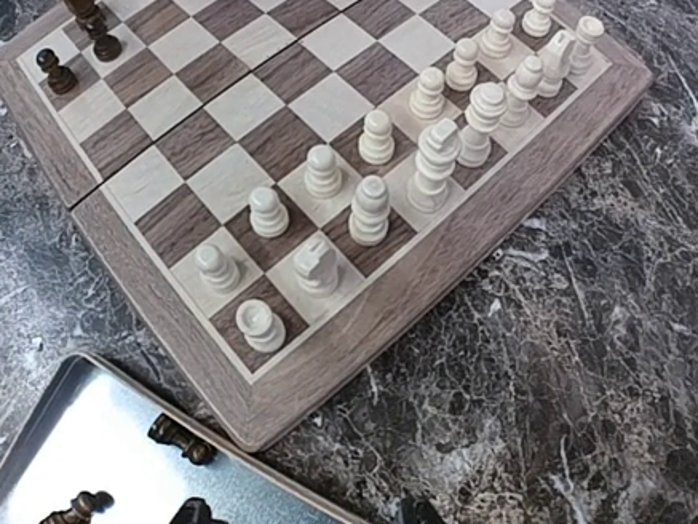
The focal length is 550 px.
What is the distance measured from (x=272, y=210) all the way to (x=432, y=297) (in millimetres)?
75

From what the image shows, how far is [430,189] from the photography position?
8.83 inches

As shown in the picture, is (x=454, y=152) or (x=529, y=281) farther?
(x=529, y=281)

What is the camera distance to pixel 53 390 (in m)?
0.23

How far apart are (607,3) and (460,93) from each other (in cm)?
16.2

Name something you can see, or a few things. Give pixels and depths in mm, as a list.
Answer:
- grey tray (134,444): 227 mm

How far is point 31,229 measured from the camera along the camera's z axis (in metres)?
0.26

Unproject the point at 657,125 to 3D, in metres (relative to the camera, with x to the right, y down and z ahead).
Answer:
(0.185, -0.079, 0.285)

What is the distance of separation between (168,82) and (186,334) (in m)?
0.13

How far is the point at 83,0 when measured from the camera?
0.26 m

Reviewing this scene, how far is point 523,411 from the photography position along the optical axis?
0.23m

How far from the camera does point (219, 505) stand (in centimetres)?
22.0

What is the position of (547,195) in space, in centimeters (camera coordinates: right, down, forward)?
(9.3, -3.0, 24.5)

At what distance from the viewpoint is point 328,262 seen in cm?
20.0

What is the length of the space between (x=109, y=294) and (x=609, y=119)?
0.27 metres

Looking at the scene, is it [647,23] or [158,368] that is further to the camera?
[647,23]

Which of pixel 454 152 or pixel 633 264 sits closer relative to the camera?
pixel 454 152

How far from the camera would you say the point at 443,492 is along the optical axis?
22.4 cm
